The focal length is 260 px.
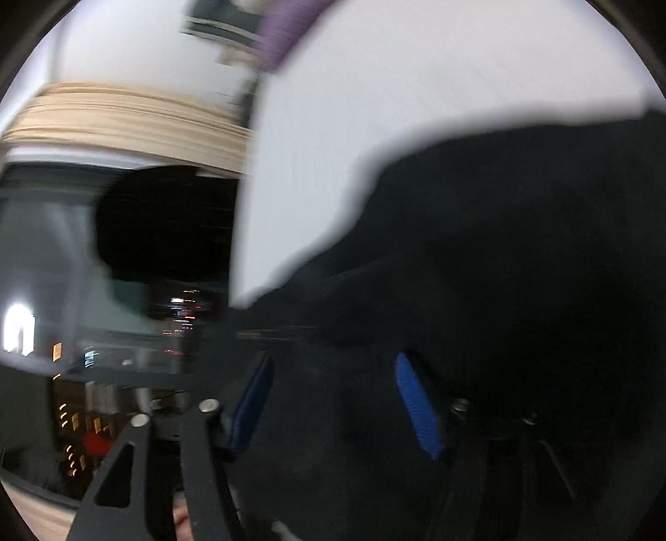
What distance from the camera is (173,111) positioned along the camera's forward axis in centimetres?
122.1

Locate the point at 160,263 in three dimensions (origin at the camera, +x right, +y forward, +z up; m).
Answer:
(-0.740, 0.914, 0.101)

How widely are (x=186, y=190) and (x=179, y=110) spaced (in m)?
0.98

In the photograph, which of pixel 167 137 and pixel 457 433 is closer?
pixel 457 433

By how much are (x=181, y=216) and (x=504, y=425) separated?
117.0 cm

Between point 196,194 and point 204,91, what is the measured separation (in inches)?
47.09

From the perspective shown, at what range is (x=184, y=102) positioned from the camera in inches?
52.33

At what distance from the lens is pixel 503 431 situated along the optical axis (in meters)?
0.07

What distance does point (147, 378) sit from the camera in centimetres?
96.7

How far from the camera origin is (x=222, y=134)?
142.1 centimetres

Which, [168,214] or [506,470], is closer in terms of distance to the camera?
[506,470]

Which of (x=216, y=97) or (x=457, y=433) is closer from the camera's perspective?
(x=457, y=433)

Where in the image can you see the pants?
(499, 249)

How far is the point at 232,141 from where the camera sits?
146.9cm

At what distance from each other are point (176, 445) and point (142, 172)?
1.28 metres

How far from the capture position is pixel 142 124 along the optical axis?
1.07 metres

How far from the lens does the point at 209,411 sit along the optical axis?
78mm

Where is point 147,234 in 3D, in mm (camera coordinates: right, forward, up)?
(-785, 856, 221)
